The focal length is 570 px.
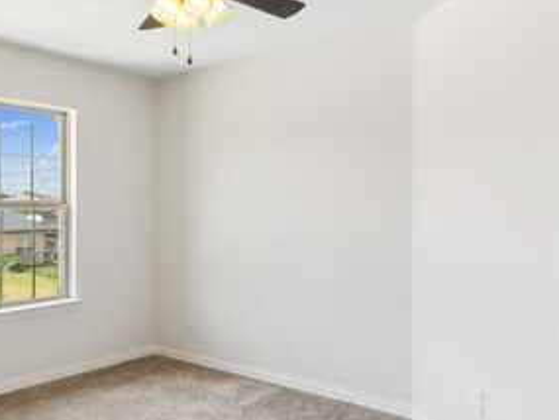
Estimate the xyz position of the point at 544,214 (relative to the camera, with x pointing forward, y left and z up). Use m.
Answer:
(2.57, -1.04, -0.02)

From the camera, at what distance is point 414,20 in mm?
3662

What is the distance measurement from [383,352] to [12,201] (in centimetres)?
278

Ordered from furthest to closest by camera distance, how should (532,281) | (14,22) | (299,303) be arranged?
(299,303), (14,22), (532,281)

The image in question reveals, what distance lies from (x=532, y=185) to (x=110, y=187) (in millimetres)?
3112

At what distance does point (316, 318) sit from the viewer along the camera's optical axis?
163 inches

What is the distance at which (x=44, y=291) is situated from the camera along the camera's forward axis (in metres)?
4.20

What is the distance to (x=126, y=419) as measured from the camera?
134 inches

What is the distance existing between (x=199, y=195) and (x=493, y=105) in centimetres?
249

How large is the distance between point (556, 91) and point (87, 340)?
3.53m

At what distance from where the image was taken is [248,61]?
4443mm

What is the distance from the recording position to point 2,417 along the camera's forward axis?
3.29 m

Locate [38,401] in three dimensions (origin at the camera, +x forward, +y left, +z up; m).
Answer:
(3.59, 1.60, -1.27)

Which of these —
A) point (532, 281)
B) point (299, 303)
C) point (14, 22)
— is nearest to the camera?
point (532, 281)

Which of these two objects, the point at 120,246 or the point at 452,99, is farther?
the point at 120,246

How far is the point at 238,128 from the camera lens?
4.50 m

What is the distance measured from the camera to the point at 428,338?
357cm

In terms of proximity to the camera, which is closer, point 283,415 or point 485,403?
point 485,403

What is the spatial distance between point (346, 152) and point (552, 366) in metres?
1.90

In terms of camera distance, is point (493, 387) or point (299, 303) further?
point (299, 303)

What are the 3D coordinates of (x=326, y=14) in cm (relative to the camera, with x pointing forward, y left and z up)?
(346, -25, 116)

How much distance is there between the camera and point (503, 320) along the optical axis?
285 centimetres

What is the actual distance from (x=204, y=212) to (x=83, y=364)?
60.7 inches
